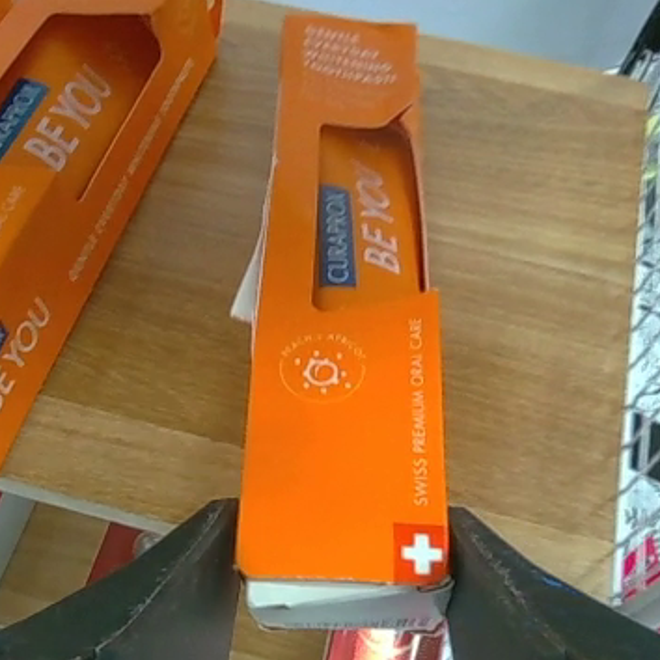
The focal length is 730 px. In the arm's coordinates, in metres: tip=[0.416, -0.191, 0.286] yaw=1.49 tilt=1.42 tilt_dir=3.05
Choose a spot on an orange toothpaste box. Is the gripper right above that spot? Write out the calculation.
Orange toothpaste box: at (342, 547)
Where the gripper would land: (338, 520)
Error right in the image ≈ -0.001 m
Error up in the image ≈ -0.013 m
Image right, in the arm's axes = (cos(yaw), sin(yaw)) = (cos(1.49), sin(1.49)) = (0.081, 0.997)
Image up, in the arm's axes = (-sin(yaw), cos(yaw)) = (-0.997, 0.081)
Move = error right * image right + error up * image up = -0.001 * (0.081, 0.997) + (-0.013) * (-0.997, 0.081) = (0.013, -0.002) m
New position = tip + move = (0.416, -0.191) + (0.013, -0.002) = (0.429, -0.193) m
Length of the move = sqrt(0.013^2 + (-0.002)^2) = 0.013 m
Lined up (within 0.02 m)? 0.013 < 0.02, so yes
